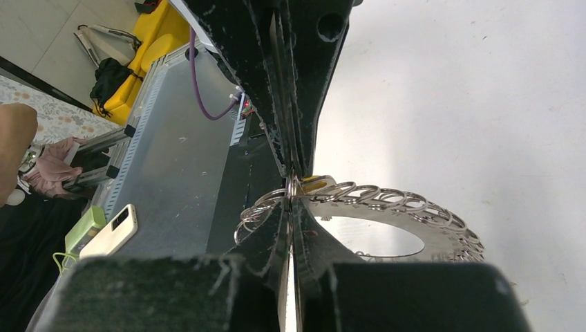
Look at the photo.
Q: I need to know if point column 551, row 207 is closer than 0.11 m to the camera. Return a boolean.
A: false
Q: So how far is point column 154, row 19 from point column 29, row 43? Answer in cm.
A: 90.5 cm
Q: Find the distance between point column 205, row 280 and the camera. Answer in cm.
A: 3.2 cm
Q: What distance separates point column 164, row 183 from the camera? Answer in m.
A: 0.616 m
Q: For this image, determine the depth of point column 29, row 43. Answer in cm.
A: 214.6 cm
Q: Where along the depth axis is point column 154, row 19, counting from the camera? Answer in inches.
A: 99.9 in
